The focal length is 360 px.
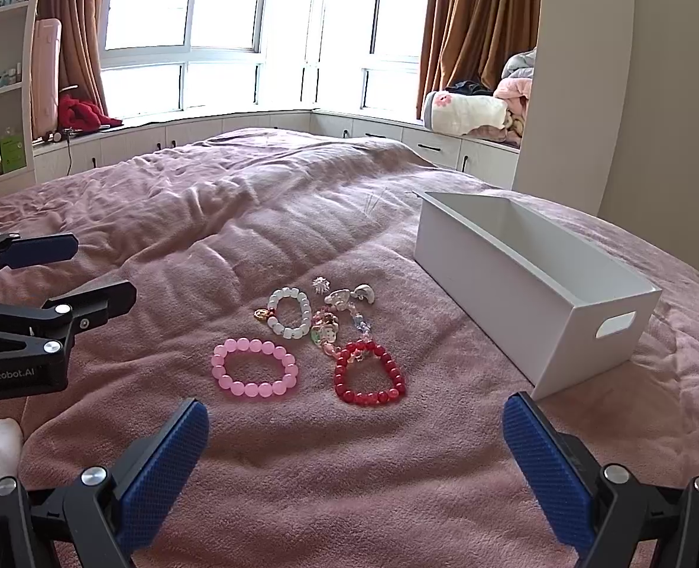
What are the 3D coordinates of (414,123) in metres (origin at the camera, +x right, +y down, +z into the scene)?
(0.361, -0.901, 1.878)

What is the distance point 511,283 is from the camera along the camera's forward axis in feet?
1.033

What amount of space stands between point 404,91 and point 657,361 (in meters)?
2.590

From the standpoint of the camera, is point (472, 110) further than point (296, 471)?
Yes

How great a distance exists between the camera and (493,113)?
1.562m

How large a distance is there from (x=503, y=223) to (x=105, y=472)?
0.570 m

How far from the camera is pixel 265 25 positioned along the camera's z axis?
224.6 cm

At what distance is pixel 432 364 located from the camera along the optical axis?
331 millimetres

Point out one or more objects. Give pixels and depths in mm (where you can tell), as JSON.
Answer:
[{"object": "white bead bracelet", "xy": [290, 312]}, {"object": "pink bead bracelet", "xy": [255, 365]}, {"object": "empty white box", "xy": [529, 278], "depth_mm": 288}, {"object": "red bead bracelet", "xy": [369, 373]}, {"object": "mixed bead string", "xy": [334, 332]}]

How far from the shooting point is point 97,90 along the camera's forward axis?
141.3 centimetres

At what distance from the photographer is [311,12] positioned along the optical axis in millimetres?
2521

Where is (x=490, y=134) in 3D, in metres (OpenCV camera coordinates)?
(0.704, -0.758, 1.622)

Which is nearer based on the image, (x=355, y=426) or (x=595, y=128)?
(x=355, y=426)

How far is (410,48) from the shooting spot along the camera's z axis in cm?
223.3

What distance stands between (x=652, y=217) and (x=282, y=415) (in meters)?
1.522

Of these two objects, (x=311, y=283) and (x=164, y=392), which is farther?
(x=311, y=283)

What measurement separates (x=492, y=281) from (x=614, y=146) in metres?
1.207

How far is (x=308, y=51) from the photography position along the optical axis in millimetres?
2712
